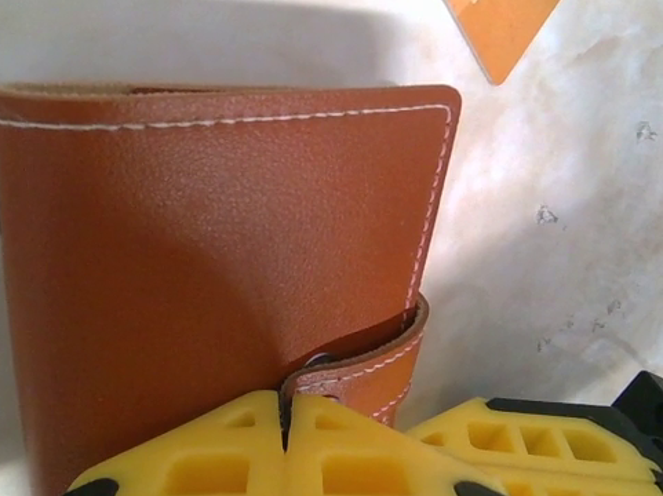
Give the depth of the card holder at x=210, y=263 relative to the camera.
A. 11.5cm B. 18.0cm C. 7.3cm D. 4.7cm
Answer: C.
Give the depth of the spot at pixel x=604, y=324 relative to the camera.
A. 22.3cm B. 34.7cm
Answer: A.
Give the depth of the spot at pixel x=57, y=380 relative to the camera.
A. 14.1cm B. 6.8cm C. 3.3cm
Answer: B.
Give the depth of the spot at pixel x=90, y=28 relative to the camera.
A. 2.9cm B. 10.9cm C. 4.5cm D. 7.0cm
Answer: D.
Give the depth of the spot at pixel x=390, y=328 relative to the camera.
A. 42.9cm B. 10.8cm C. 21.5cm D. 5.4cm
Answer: B.
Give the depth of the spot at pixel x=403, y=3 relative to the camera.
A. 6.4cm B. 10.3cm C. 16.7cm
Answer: B.
